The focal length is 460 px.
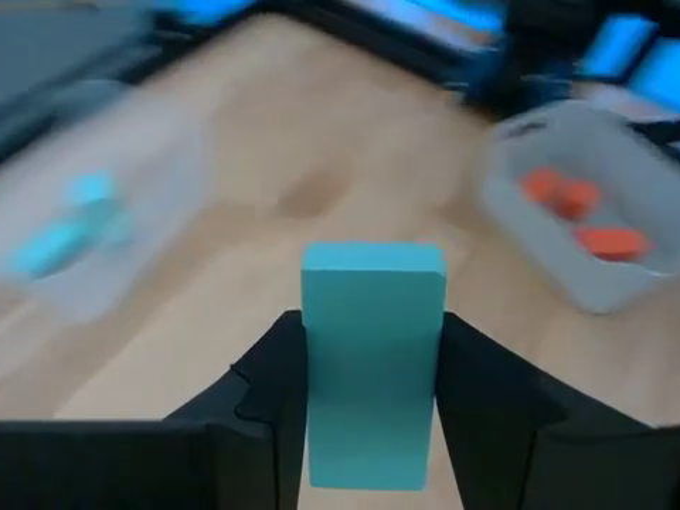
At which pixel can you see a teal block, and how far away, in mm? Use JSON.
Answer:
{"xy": [374, 284], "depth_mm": 92}

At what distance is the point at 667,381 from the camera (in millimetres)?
413

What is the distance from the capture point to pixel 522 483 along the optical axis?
0.208ft

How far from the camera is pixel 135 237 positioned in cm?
43.4

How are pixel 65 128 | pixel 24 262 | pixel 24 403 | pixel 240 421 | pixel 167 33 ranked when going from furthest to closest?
pixel 167 33 > pixel 65 128 > pixel 24 262 > pixel 24 403 > pixel 240 421

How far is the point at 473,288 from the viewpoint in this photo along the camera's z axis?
0.45m

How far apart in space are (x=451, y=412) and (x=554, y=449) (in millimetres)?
33

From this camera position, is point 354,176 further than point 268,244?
Yes

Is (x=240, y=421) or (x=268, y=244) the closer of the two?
(x=240, y=421)

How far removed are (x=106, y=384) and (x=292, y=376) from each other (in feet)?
1.10

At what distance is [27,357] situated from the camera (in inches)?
13.99

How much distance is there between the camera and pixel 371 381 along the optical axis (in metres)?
0.10

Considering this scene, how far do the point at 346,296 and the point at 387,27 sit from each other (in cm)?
68.8

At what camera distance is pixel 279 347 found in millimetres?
86

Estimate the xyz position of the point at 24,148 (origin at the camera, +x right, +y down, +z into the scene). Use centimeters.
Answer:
(-33.6, -11.4, 47.5)

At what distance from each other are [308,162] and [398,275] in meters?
0.45

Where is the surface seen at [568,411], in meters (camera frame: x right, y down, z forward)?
(0.031, 0.021, 0.063)

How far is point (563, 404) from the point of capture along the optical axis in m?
0.07
